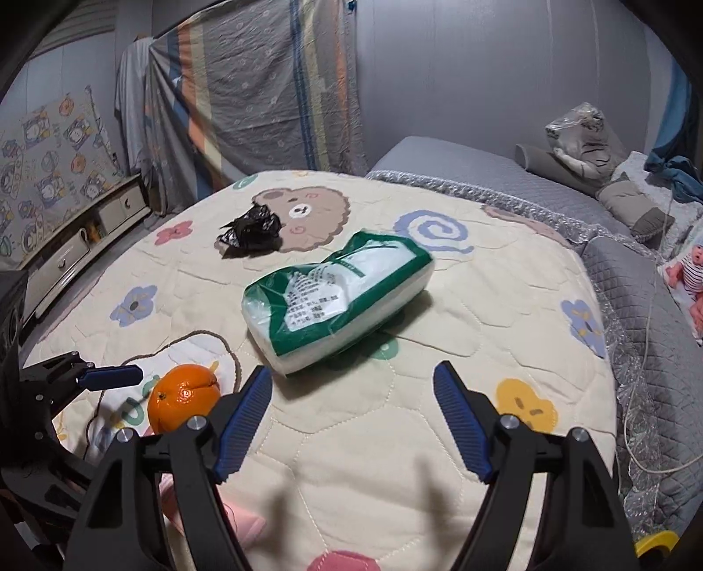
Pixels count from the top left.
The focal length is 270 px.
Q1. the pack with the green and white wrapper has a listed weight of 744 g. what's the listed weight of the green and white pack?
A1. 744 g

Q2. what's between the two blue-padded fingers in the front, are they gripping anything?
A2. nothing, the two fingers are spread apart and empty.

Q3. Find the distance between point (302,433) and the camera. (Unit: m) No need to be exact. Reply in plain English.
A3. From the lens, point (302,433) is about 0.16 m away.

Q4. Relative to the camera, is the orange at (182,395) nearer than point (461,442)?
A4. No

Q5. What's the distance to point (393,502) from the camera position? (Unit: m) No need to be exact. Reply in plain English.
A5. Point (393,502) sits 0.13 m from the camera.

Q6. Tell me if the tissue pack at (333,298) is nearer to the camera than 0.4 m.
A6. Yes

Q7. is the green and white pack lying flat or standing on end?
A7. lying flat

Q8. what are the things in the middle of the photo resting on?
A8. they're on a cream quilted cover with cartoon shapes like a bear and flowers.

